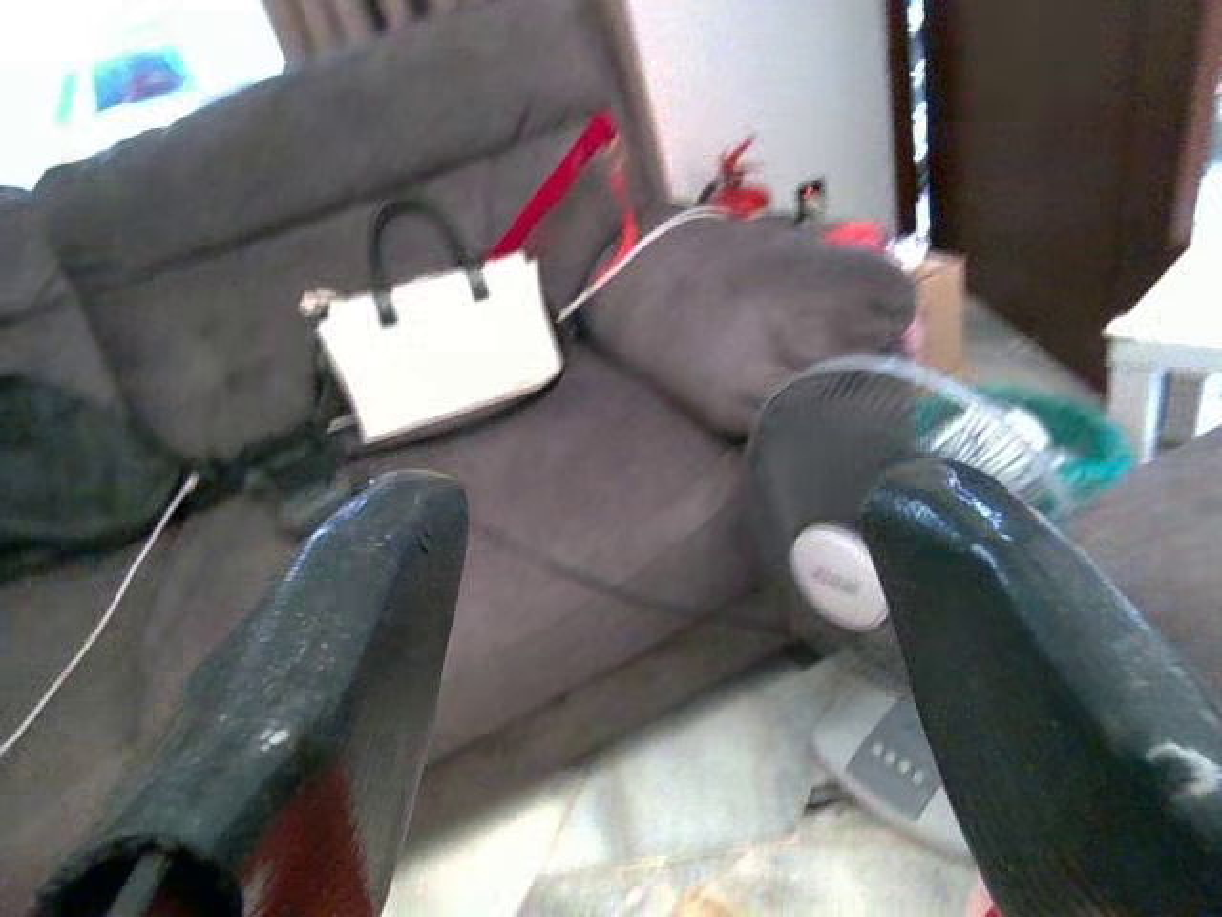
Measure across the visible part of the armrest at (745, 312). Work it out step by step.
Real span ~ 29.8 cm
Opposite edges: (639, 373), (853, 250)
Apparent span = sqrt((853 - 639)**2 + (373 - 250)**2) = 247 px
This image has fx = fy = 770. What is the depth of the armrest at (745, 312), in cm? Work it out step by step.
Depth = focal length * real span / apparent span = 770 * 29.8 / 247 = 92.9 cm
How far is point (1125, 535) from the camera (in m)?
0.442
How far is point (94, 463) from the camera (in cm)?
101.2
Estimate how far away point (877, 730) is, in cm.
93.2
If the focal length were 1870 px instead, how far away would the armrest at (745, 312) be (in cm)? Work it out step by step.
Depth = focal length * real span / apparent span = 1870 * 29.8 / 247 = 225.6 cm
